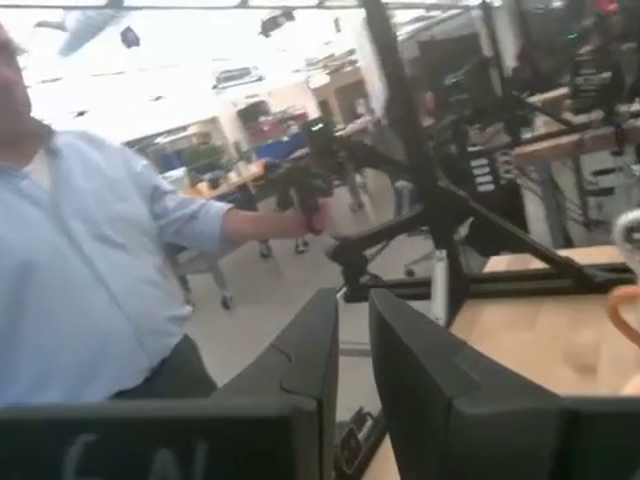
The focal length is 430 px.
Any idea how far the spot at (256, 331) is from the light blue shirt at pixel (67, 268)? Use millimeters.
Approximately 2440 millimeters

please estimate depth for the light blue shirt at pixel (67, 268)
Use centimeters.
Approximately 79.0 centimeters

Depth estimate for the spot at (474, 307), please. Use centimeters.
Approximately 80.3 centimeters

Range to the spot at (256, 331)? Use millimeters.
Approximately 3153 millimeters

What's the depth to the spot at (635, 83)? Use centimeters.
Approximately 50.2 centimeters

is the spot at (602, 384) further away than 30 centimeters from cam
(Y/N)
Y

